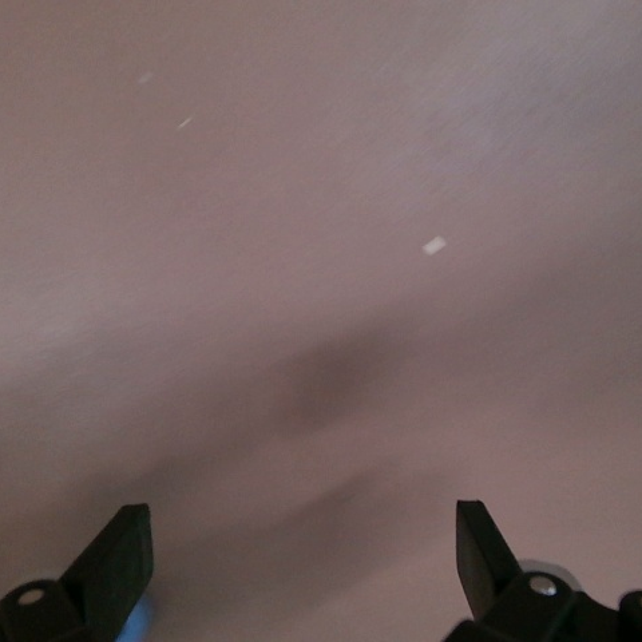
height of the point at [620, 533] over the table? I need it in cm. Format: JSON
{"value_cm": 0.0}
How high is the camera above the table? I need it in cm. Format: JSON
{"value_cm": 20.8}
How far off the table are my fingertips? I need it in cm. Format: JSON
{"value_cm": 5.5}
